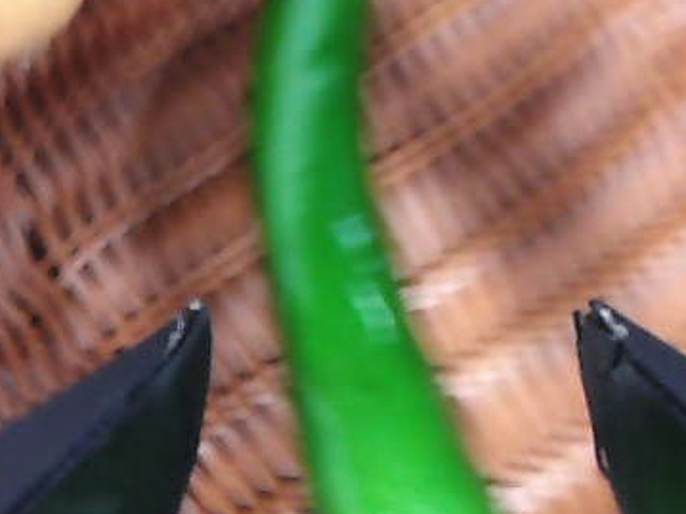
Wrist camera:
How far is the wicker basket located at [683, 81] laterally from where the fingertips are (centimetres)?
6 centimetres to the right

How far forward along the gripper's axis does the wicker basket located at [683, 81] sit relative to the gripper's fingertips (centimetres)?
6 centimetres

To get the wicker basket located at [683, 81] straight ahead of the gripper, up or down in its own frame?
up

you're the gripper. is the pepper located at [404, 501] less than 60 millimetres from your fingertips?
yep

